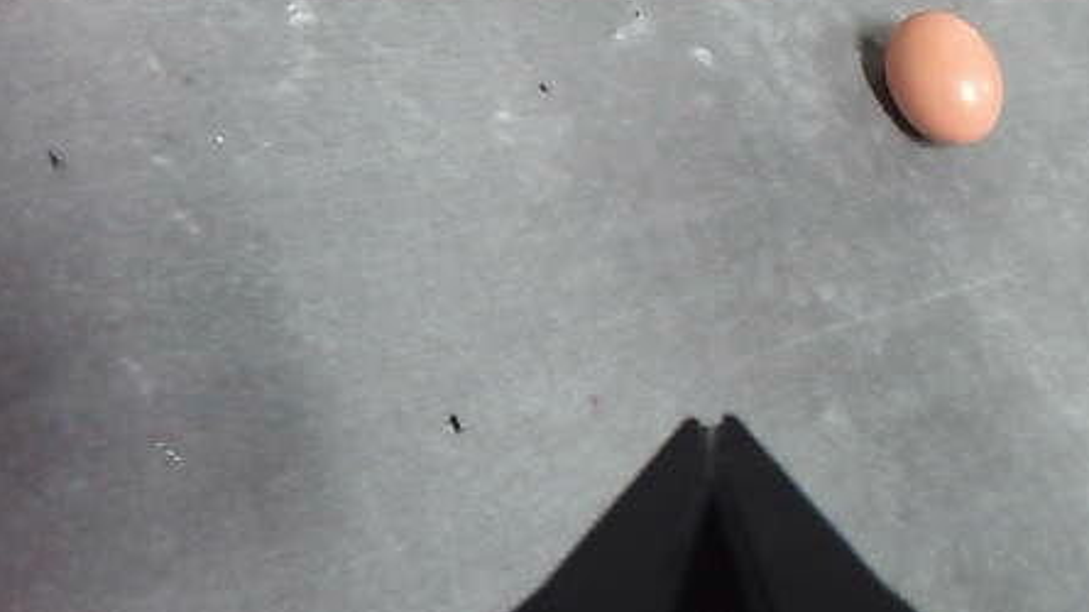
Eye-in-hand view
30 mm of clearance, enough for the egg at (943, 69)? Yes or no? No
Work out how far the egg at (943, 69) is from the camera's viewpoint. The egg at (943, 69) sits about 446 mm away.
